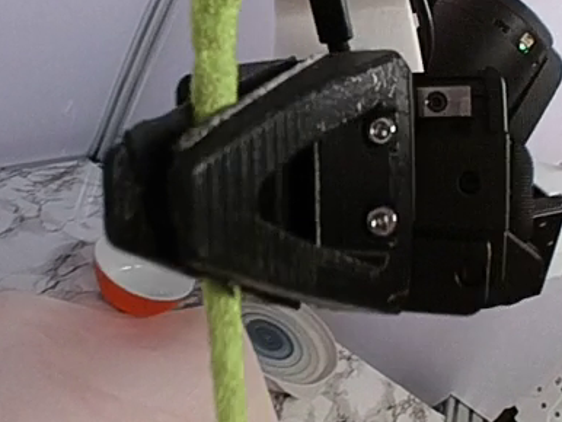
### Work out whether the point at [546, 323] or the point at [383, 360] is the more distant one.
the point at [383, 360]

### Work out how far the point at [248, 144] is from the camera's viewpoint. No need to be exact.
93 mm

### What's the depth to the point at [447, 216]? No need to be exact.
136 mm

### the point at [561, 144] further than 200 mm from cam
yep

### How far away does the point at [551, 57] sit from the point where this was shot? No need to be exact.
196 mm

